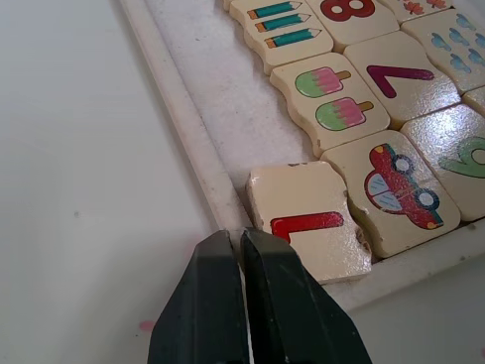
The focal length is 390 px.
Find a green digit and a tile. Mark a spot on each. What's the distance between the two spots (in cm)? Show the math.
Green digit: at (468, 167), depth ≈ 11.8 cm
Tile: at (298, 199), depth ≈ 11.0 cm
Offset in the image plane ≈ 5.5 cm
Depth offset = 11.8 − 11.0 = 0.8 cm
Straight-line distance = √(offset in the image plane² + depth offset²) = √(5.5² + 0.8²) = 5.6 cm
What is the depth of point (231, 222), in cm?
11.1
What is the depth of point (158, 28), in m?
0.145
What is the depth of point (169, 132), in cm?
12.6
